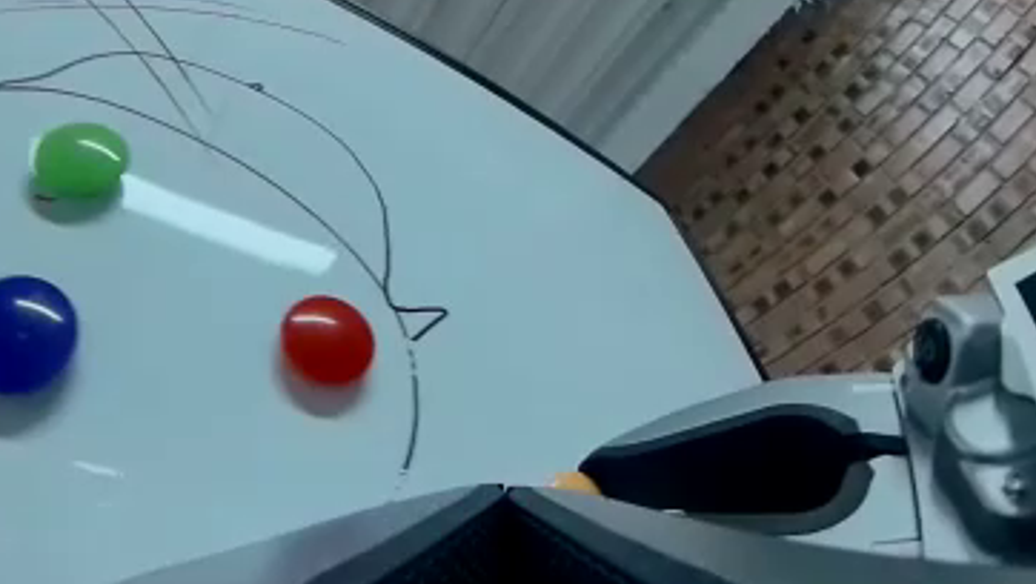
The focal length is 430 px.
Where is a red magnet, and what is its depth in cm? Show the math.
Location: (330, 347)
Edges: (281, 340), (373, 340)
Apparent span = 373 - 281 = 92 px
Physical span ≈ 2.6 cm
Distance = focal length × physical span / apparent span = 430 × 2.6 / 92 = 12.2 cm
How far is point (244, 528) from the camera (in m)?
0.082
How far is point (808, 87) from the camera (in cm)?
97.5
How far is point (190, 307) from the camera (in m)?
0.105
